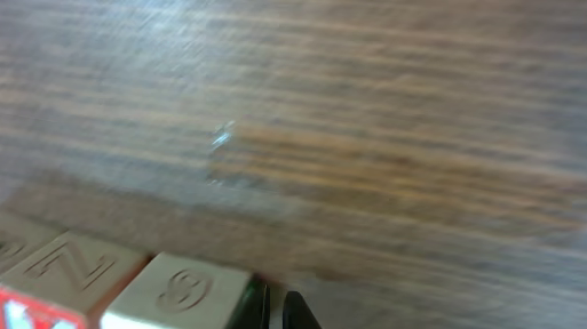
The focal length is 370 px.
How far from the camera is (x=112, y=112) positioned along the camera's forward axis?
0.10 meters

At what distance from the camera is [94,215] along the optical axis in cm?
11.3

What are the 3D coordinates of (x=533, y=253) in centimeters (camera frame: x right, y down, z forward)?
(5.8, 2.1, 9.1)

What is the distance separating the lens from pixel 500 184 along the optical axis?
8.7cm

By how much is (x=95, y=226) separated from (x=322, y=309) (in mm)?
75

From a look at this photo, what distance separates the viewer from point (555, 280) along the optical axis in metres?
0.09

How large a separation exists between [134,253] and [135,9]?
0.07m

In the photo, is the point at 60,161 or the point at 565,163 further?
the point at 60,161

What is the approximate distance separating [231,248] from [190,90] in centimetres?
4.6

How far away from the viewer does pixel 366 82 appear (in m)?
0.09

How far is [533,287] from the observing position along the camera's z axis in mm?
94

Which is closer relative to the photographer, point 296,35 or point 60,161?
point 296,35

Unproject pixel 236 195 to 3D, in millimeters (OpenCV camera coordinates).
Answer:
(-16, 9, 101)

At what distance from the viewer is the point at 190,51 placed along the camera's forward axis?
0.298 ft

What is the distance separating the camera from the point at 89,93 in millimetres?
100

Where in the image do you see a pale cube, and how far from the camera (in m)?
[171, 318], 0.086 m
